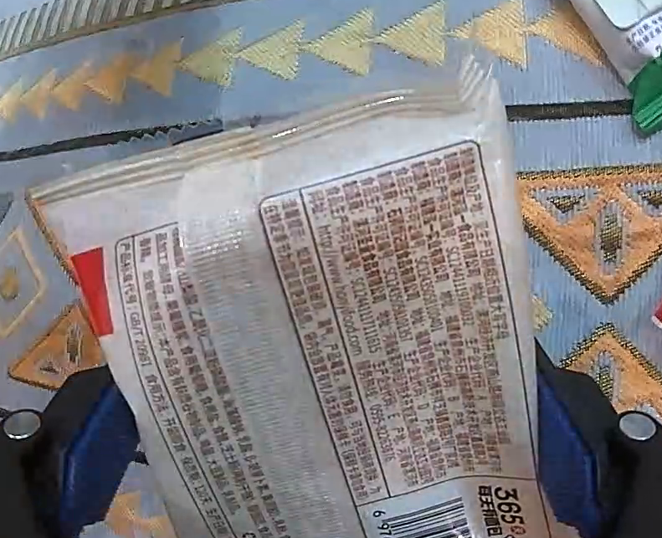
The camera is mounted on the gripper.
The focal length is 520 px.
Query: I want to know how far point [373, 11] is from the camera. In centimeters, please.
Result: Approx. 16.6 centimeters.
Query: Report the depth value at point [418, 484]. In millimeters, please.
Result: Approx. 97 millimeters.
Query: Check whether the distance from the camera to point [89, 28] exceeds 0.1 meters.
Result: Yes.
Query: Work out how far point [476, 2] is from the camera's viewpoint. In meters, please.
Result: Approx. 0.154 meters.
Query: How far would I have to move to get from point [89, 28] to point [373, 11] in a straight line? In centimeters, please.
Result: Approx. 14.2 centimeters.
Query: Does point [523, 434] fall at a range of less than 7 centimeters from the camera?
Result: No.
